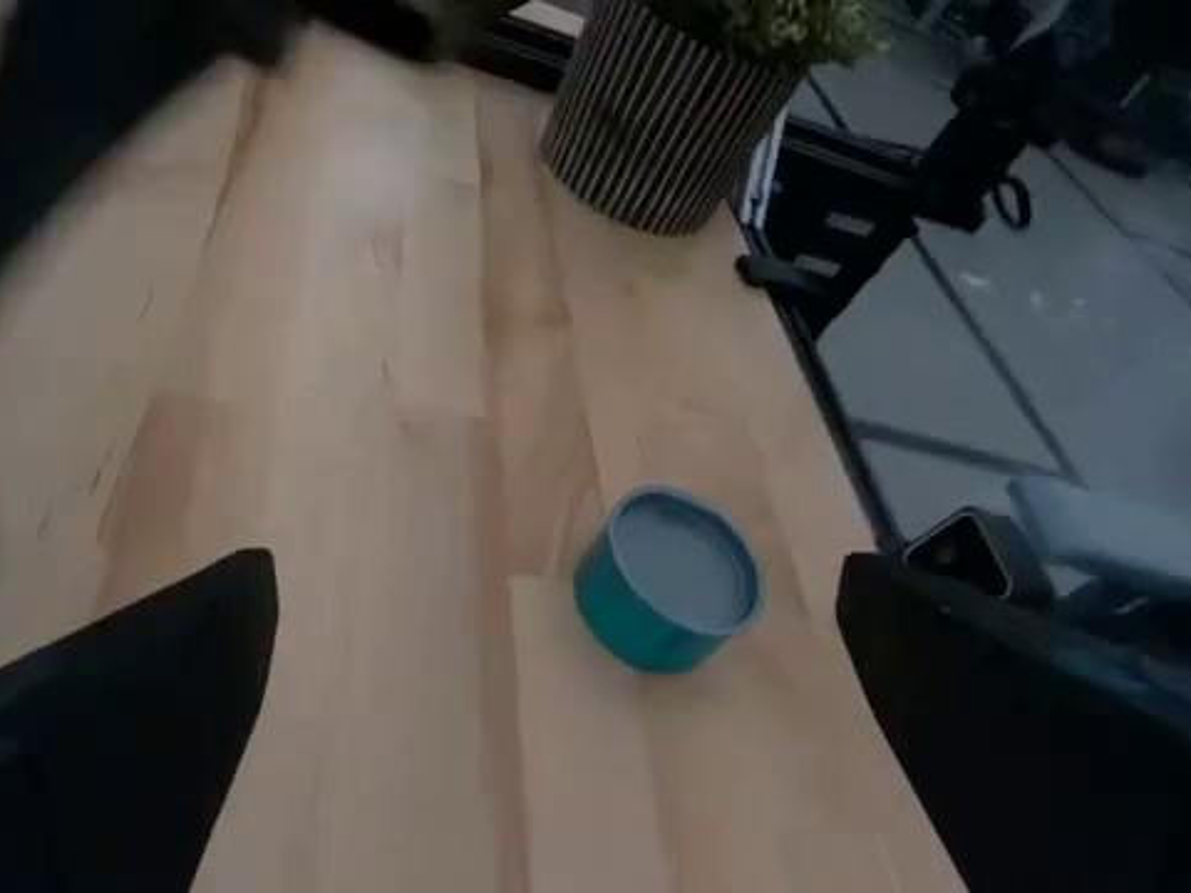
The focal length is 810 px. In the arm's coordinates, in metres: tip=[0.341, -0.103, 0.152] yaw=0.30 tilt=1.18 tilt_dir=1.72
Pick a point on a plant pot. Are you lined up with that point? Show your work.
Plant pot: at (656, 112)
Spot straight below the gripper: below the image
Gap right in the image ≈ 0.103 m
Gap up in the image ≈ 0.393 m
Image right, in the arm's axes = (cos(yaw), sin(yaw)) = (cos(0.30), sin(0.30)) = (0.955, 0.296)
Image up, in the arm's axes = (-sin(yaw), cos(yaw)) = (-0.296, 0.955)
Move = gap right × image right + gap up × image up = 0.103 × (0.955, 0.296) + 0.393 × (-0.296, 0.955) = (-0.018, 0.406) m
New position = tip + move = (0.341, -0.103) + (-0.018, 0.406) = (0.323, 0.303) m
Length of the move = √((-0.018)² + 0.406²) = 0.406 m
Lined up (within 0.02 m)? 0.406 ≥ 0.02, so no
